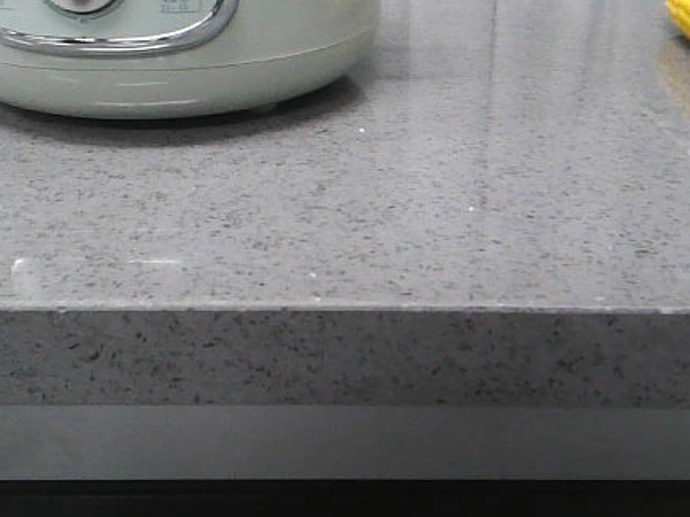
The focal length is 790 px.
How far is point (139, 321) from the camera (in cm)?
25.2
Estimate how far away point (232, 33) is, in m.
0.354
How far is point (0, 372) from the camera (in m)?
0.261
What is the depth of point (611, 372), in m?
0.259
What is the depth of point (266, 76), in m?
0.372
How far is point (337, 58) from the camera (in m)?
0.400
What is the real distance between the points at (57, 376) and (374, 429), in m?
0.114
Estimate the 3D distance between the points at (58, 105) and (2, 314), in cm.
13.8
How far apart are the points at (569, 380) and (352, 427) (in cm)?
8.2
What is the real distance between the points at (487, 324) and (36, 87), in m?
0.231
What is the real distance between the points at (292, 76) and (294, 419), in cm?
16.5
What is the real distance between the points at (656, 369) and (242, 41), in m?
0.216
